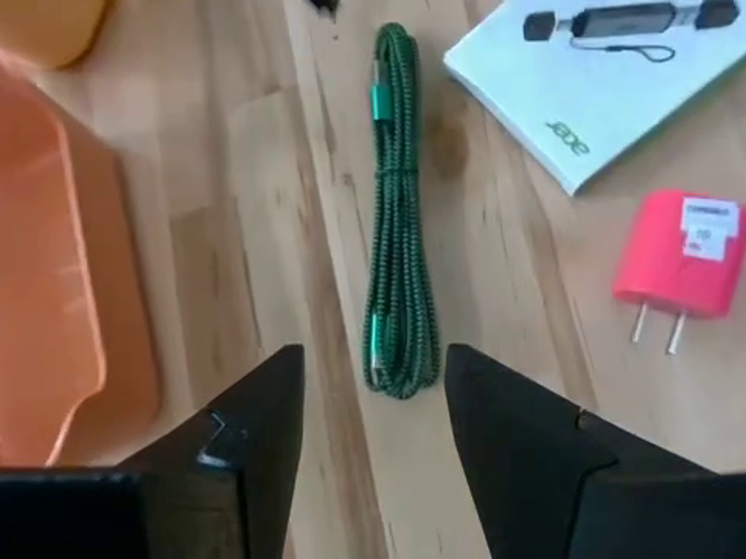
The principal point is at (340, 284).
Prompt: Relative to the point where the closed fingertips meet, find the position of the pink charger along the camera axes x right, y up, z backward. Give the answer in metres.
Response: (0.110, 0.037, -0.059)

